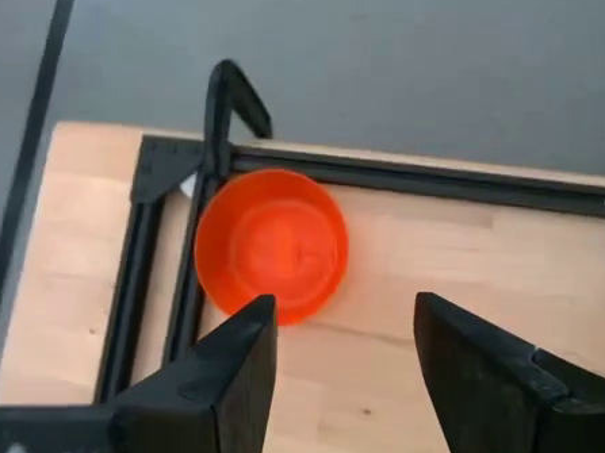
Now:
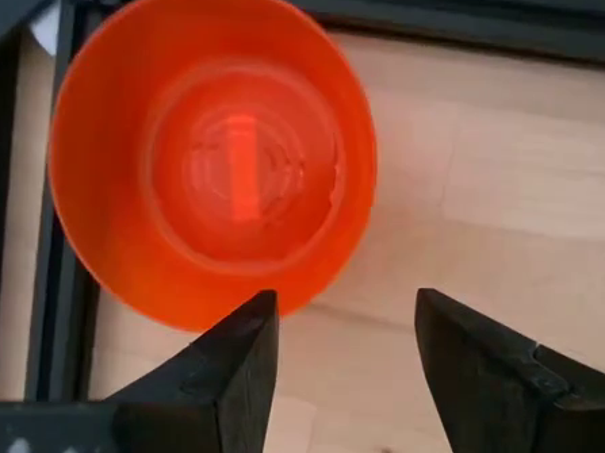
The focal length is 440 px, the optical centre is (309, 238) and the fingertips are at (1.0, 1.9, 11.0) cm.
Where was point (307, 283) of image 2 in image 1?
[315, 308]
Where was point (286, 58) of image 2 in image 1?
[306, 199]
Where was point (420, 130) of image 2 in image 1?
[372, 230]
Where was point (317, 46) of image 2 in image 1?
[322, 196]
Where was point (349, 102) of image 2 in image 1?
[336, 217]
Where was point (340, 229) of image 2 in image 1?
[333, 281]
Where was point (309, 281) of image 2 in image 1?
[313, 308]
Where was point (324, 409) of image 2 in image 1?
[328, 386]
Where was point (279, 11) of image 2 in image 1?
[305, 181]
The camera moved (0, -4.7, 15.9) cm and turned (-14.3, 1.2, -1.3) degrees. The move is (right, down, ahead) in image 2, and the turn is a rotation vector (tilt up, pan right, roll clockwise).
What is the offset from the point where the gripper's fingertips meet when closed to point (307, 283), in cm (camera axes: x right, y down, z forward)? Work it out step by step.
In image 1: (315, 308)
Lens distortion: small
Without the rotation = (315, 308) rotated by (14.3, -1.2, 1.3) degrees = (305, 198)
Parallax in y = 198 - 283 = -85 px
Pixels from centre = 198 - 238 = -40 px
Depth = (focal length × move down - pixels from centre × move ahead) / parallax = (440 × (-4.7) - (-40) × 15.9) / (-85) = (-2068 - (-636)) / (-85) = -1432 / (-85) = 16.8 cm
Right of the camera = (x - centre x) × depth / focal length = (307 - 309) × 16.8 / 440 = -0.1 cm
Down from the camera = (y - centre y) × depth / focal length = (283 - 238) × 16.8 / 440 = 1.7 cm
From the fingertips = (right, down, depth) - fingertips = (-0.1, 1.7, 16.8) - (1.0, 1.9, 11.0) = (-1.1, -0.2, 5.8) cm
Between the fingers? no
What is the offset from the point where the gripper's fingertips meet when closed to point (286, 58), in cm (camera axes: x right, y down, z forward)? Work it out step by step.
In image 1: (306, 199)
Lens distortion: small
Without the rotation = (306, 199) rotated by (14.3, -1.2, 1.3) degrees = (299, 83)
Parallax in y = 83 - 58 = 25 px
Pixels from centre = 83 - 238 = -155 px
Depth = (focal length × move down - pixels from centre × move ahead) / parallax = (440 × (-4.7) - (-155) × 15.9) / 25 = (-2068 - (-2464.5)) / 25 = 396.5 / 25 = 15.9 cm
Right of the camera = (x - centre x) × depth / focal length = (286 - 309) × 15.9 / 440 = -0.8 cm
Down from the camera = (y - centre y) × depth / focal length = (58 - 238) × 15.9 / 440 = -6.5 cm
From the fingertips = (right, down, depth) - fingertips = (-0.8, -6.5, 15.9) - (1.0, 1.9, 11.0) = (-1.8, -8.4, 4.9) cm
Between the fingers? no
